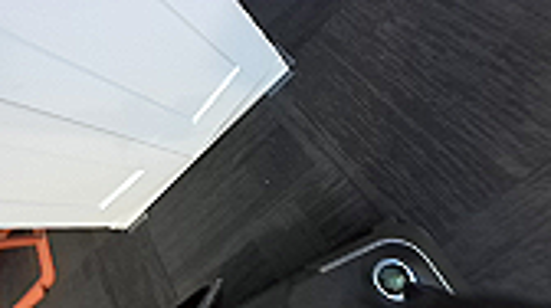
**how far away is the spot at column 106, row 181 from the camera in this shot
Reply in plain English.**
0.783 metres or so.

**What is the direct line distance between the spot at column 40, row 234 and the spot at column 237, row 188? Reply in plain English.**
Estimated: 0.965 metres.

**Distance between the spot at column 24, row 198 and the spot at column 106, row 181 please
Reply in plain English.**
The distance is about 0.176 metres.

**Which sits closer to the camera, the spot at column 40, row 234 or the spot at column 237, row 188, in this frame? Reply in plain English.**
The spot at column 237, row 188 is in front.

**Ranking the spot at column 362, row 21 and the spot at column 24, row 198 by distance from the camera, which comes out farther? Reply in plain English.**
The spot at column 362, row 21 is further.

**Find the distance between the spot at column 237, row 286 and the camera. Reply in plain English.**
Approximately 0.814 metres.

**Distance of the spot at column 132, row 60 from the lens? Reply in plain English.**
I'd estimate 0.560 metres.

